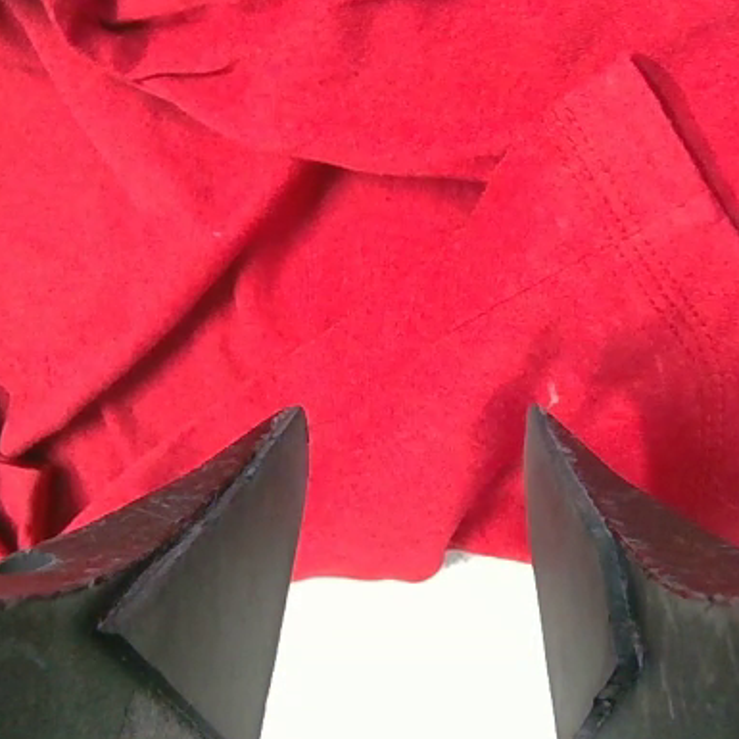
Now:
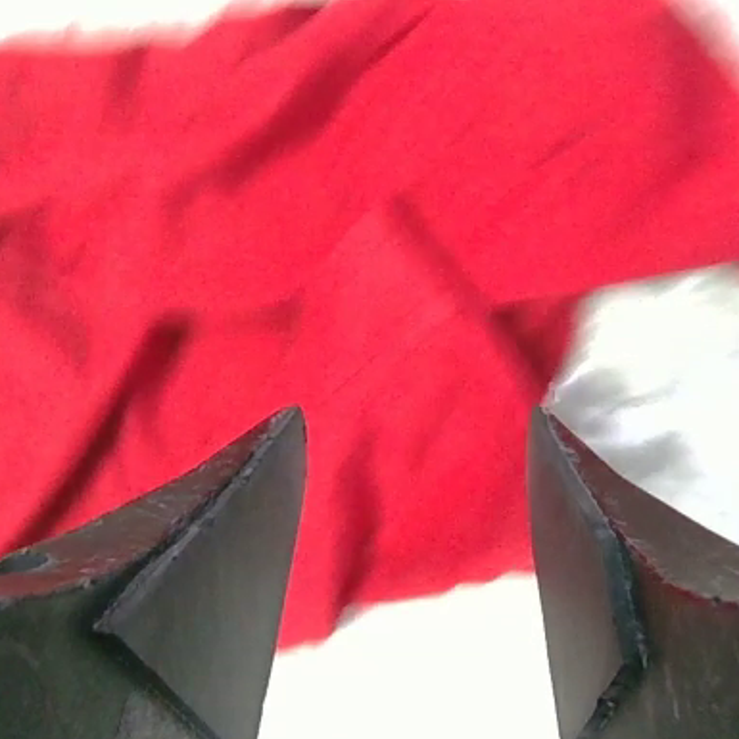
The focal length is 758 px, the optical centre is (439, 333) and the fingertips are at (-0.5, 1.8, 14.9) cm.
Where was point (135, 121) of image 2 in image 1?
out of view
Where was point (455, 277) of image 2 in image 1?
[709, 173]
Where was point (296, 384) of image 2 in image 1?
[460, 276]
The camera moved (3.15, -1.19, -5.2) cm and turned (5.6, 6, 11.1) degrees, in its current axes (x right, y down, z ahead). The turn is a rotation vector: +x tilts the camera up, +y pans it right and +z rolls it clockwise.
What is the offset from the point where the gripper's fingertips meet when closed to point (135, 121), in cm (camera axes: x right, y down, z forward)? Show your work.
Same point in image 1: out of view, so can't triangulate
Estimated depth ≈ 26.1 cm
Right of the camera ≈ -10.6 cm
Down from the camera ≈ -7.4 cm
Offset = (right, down, depth) - fingertips = (-10.6, -7.4, 26.1) - (-0.5, 1.8, 14.9) = (-10.1, -9.2, 11.2) cm
If I closed now, would that point be between the fingertips? no
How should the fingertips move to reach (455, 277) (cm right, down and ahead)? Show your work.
Same point in image 1: (709, 173)
Lens distortion: small
With the camera's turn undone = (709, 173) rotated by (-5.6, -6, -11.1) degrees = (592, 213)
Parallax in x = 592 - 455 = 137 px
Pixels from centre = 592 - 439 = 153 px
Depth = (focal length * move right - pixels from centre * move ahead) / parallax = (758 * 3.15 - 153 * (-5.2)) / 137 = (2387.7 - (-795.6)) / 137 = 3183.3 / 137 = 23.2 cm
Right of the camera = (x - centre x) * depth / focal length = (455 - 439) * 23.2 / 758 = 0.5 cm
Down from the camera = (y - centre y) * depth / focal length = (277 - 333) * 23.2 / 758 = -1.7 cm
Offset = (right, down, depth) - fingertips = (0.5, -1.7, 23.2) - (-0.5, 1.8, 14.9) = (1.0, -3.5, 8.3) cm
If I closed now, would that point be between the fingertips? no
